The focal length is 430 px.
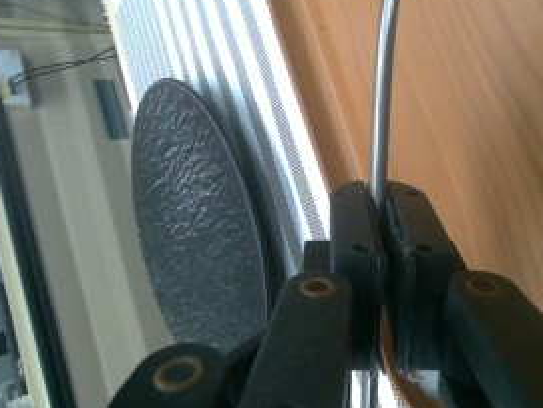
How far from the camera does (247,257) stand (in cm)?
24.5

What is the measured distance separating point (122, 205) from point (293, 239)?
1253mm

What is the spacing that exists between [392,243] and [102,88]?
59.75 inches

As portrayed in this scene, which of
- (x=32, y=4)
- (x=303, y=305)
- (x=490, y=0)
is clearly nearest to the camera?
(x=303, y=305)

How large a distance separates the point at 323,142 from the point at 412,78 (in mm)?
46

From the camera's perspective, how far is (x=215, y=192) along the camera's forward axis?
0.882 ft

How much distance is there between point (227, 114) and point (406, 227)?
0.631 ft

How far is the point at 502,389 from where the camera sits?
0.049 m

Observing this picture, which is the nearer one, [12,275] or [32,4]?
[12,275]

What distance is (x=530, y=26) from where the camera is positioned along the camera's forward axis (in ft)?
0.332

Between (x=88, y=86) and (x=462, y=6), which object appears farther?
(x=88, y=86)

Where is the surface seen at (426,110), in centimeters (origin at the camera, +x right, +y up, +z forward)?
(5.0, 3.0, 13.4)

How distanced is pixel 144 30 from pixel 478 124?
305 millimetres

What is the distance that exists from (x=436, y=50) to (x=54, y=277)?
1318 mm

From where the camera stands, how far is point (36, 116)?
1335 millimetres

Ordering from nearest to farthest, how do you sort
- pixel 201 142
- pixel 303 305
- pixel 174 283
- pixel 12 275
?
1. pixel 303 305
2. pixel 201 142
3. pixel 174 283
4. pixel 12 275

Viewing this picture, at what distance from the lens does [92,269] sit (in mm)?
1304

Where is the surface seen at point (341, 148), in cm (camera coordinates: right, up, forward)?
(2.8, 2.2, 17.1)

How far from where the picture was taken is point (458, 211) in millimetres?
131

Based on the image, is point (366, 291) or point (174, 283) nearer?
point (366, 291)

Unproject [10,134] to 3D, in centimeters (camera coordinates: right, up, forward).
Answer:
(-57.4, 15.6, 103.1)

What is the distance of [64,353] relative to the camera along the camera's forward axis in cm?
96.7

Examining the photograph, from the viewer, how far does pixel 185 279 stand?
33.9 centimetres
